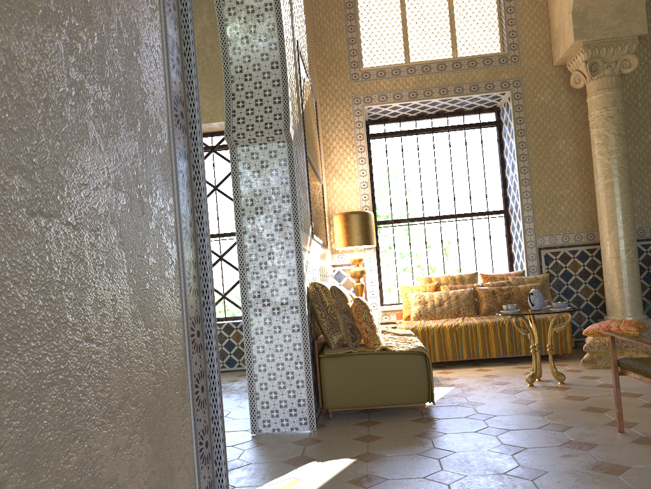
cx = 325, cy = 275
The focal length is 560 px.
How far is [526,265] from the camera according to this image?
35.1 feet

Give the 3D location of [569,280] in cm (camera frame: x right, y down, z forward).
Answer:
(461, 8, 1061)

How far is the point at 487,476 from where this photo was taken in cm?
422

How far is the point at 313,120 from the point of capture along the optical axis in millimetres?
9041

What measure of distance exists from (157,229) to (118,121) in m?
0.42

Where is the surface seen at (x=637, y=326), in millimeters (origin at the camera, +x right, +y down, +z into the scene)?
(4589, 749, 8284)

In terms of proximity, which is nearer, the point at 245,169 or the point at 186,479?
the point at 186,479

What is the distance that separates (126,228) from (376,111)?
10.2 metres

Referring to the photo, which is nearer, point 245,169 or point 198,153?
point 198,153

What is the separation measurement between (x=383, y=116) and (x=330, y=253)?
3.27m

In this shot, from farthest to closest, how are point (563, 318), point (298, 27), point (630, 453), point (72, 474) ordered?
point (563, 318) > point (298, 27) > point (630, 453) > point (72, 474)

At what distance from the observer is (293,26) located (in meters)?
7.28

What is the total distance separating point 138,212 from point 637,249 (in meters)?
10.8

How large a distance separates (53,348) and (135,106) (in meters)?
0.98

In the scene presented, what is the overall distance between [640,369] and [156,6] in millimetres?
4509

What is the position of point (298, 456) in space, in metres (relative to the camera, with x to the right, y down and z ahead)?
(-0.25, 1.64, 5.14)

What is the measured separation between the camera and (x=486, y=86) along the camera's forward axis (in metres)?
10.8

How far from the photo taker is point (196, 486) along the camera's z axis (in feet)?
7.40

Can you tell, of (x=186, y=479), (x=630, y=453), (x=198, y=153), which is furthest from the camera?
(x=630, y=453)

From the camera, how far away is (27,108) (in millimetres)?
1317

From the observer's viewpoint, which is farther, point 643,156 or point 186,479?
point 643,156

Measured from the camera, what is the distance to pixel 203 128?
38.1 ft

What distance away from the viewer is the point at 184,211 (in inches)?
92.9
